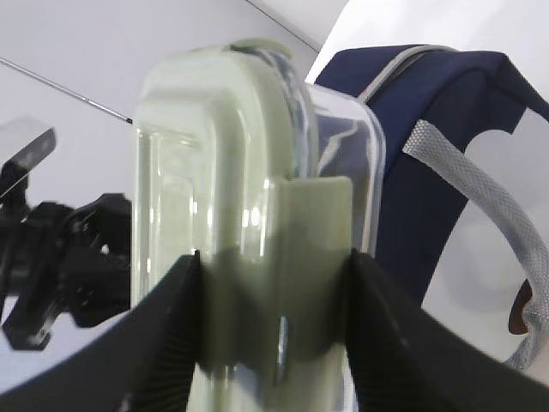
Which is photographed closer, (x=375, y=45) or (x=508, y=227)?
(x=508, y=227)

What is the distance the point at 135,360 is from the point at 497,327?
0.32 metres

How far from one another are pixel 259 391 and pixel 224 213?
4.3 centimetres

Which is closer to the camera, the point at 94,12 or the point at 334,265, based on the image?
the point at 334,265

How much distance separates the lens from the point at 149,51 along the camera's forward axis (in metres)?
0.91

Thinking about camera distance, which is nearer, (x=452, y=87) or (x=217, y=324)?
(x=217, y=324)

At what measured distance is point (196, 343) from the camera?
104mm

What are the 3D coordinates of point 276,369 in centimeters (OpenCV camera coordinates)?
(0.0, 4.1, 9.8)

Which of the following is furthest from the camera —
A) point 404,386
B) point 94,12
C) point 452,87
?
point 94,12

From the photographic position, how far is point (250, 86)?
9.9 cm

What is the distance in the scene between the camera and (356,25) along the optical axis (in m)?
0.70

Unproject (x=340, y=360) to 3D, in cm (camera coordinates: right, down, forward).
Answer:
(1.6, 4.3, 10.8)

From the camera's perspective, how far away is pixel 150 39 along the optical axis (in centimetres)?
90.2

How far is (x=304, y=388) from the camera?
4.01 inches

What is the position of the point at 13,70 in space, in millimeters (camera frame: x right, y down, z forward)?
(-515, -234, 830)

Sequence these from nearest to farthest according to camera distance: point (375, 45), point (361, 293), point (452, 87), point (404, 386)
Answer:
point (404, 386), point (361, 293), point (452, 87), point (375, 45)

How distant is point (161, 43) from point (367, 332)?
3.051ft

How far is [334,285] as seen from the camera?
0.337ft

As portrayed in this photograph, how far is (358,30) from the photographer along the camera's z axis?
27.02 inches

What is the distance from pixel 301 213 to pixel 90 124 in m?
0.92

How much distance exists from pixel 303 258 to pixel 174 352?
3.4 centimetres

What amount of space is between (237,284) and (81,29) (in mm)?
913

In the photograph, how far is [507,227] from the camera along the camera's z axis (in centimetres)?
24.2
